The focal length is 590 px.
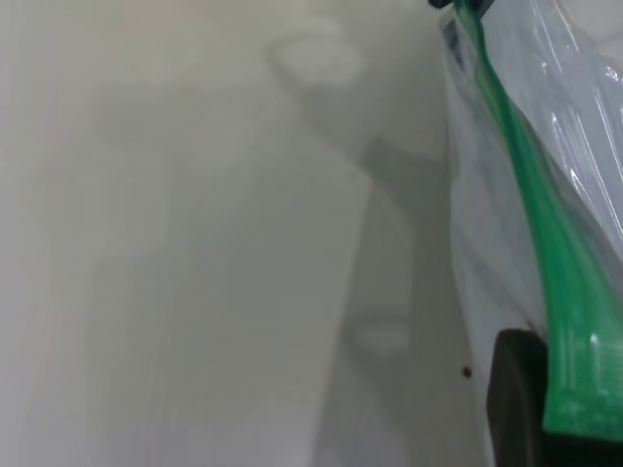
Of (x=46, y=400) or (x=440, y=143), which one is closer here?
(x=46, y=400)

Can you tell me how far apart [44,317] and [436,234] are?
0.19 metres

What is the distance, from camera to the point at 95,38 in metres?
0.34

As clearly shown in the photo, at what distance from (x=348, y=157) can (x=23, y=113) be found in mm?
172

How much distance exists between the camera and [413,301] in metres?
0.29

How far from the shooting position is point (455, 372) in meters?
0.28

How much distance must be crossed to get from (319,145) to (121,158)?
0.10m

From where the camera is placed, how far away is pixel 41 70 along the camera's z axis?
32.5cm

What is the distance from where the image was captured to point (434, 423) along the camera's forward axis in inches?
10.26

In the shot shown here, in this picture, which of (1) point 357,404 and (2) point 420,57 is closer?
(1) point 357,404

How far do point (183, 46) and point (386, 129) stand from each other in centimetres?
12.5

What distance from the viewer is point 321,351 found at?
0.27 meters

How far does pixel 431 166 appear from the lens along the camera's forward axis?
0.33m

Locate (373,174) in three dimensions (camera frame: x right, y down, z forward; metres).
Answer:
(0.030, -0.035, 0.319)

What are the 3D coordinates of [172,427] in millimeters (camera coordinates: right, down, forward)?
(-62, 80, 256)

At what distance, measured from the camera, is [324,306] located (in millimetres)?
285

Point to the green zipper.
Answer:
(540,234)

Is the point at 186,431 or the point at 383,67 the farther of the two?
the point at 383,67
